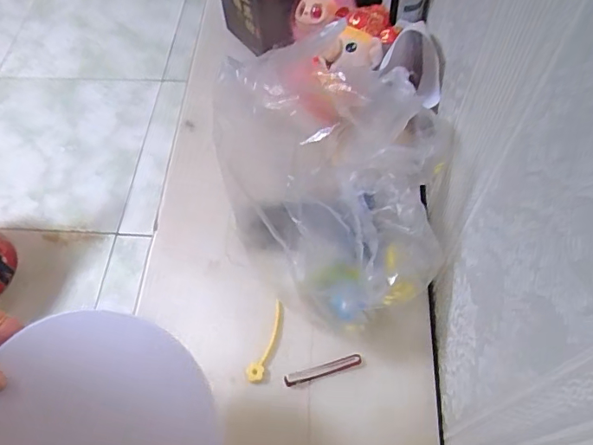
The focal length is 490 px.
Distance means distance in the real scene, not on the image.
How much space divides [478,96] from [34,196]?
3.834ft

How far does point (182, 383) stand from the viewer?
385 mm

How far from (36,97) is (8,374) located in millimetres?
1266

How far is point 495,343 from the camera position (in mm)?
345

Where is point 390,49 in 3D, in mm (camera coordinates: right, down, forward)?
(107, -196, 561)

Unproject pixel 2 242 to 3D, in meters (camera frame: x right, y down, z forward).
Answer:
(-0.635, 0.044, 1.066)

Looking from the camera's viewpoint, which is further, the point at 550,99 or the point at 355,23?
the point at 355,23

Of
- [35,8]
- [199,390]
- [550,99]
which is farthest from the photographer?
[35,8]

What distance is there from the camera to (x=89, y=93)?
139.2cm

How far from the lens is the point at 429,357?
51.2cm

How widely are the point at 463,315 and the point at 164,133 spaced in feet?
3.38

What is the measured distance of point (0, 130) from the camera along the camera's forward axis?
1.37 meters

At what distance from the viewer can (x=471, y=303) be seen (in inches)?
15.89

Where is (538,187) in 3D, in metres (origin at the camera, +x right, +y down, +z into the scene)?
(0.138, -0.020, 0.282)

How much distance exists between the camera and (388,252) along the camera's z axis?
1.520ft

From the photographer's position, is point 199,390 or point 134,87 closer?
point 199,390

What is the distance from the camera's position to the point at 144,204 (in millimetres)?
1252

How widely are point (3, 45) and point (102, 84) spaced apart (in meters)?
0.41

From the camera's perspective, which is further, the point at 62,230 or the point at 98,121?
the point at 98,121

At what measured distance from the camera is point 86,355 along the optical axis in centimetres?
38.5

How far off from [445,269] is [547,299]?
23.3 centimetres

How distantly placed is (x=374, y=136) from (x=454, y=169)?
0.14m

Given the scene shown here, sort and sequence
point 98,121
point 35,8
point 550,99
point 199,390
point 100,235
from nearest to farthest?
1. point 550,99
2. point 199,390
3. point 100,235
4. point 98,121
5. point 35,8
